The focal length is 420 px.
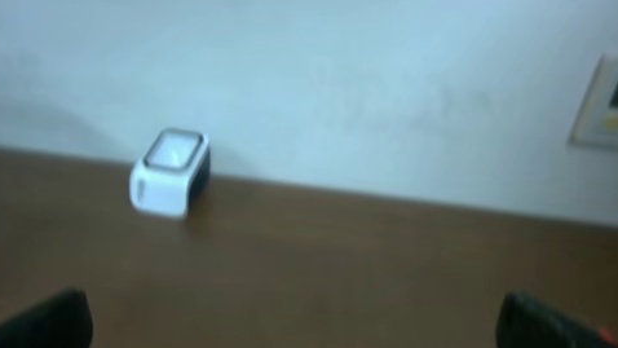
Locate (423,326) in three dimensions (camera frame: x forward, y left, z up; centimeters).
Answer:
(47.2, -12.5, -16.7)

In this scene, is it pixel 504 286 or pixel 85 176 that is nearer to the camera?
pixel 504 286

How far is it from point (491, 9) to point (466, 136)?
0.606 ft

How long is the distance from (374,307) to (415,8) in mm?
395

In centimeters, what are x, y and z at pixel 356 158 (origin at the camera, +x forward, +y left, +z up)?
(68.9, -7.6, 2.6)

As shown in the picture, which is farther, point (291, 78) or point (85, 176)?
point (85, 176)

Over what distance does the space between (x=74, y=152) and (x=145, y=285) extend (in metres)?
0.390

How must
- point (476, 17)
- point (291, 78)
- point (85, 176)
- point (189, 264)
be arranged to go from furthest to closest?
point (85, 176), point (291, 78), point (476, 17), point (189, 264)

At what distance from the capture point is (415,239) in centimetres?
61.3

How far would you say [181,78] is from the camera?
65.7 centimetres

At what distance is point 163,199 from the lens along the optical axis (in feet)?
1.970

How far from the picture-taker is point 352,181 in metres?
0.711

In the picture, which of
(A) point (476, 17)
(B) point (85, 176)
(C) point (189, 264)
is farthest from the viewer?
(B) point (85, 176)

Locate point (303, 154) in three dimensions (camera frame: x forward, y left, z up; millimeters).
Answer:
(697, 10, 33)

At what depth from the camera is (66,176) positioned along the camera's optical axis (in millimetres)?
684

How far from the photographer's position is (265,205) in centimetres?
65.9

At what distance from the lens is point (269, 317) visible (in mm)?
465

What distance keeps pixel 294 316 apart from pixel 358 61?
0.365 metres

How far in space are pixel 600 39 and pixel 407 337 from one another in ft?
1.524

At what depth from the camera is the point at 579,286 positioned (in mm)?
552

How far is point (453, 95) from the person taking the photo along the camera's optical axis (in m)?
0.621

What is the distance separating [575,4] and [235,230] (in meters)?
0.545

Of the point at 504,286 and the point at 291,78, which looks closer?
the point at 504,286
